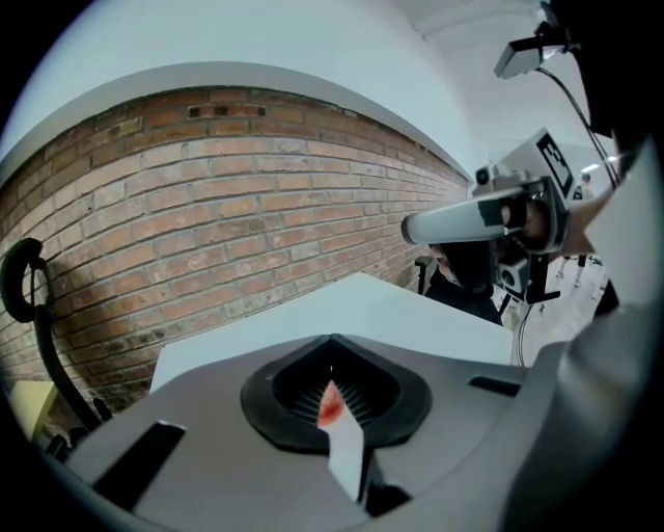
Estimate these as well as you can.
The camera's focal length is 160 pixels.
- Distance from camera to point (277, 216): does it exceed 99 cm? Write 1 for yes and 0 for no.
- 0
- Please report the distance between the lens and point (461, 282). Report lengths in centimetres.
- 13.6 cm
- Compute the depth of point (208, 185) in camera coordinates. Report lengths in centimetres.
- 31.0 cm
